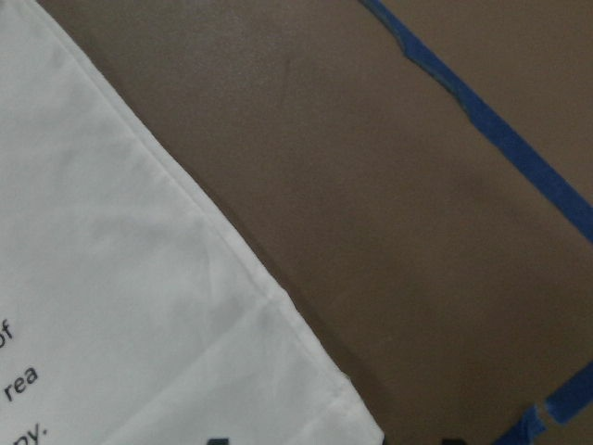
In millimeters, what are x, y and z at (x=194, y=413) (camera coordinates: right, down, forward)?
(-42, 77, 172)

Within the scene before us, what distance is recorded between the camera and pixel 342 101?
0.188 metres

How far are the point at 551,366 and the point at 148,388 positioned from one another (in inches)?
6.20

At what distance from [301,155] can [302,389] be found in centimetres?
9.7

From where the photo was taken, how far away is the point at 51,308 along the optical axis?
190 millimetres

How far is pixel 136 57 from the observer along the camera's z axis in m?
0.207

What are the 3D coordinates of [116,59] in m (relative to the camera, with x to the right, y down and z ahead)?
(-0.088, -0.079, 0.208)

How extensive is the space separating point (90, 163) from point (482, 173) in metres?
0.173

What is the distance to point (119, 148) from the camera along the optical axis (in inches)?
7.74

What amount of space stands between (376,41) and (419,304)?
0.116m

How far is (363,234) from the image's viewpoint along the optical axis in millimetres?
177

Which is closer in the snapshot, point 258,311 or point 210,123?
point 258,311

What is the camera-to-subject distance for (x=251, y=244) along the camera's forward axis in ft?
0.604

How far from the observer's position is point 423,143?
18.0 cm

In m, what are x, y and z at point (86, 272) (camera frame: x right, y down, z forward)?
(-0.094, 0.023, 0.191)

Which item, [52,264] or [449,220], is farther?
[52,264]

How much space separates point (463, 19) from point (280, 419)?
0.185m

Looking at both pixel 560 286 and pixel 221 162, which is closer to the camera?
pixel 560 286

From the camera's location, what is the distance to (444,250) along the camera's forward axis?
17.1 cm

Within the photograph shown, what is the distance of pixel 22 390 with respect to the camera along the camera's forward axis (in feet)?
0.605

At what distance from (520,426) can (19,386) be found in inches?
8.04
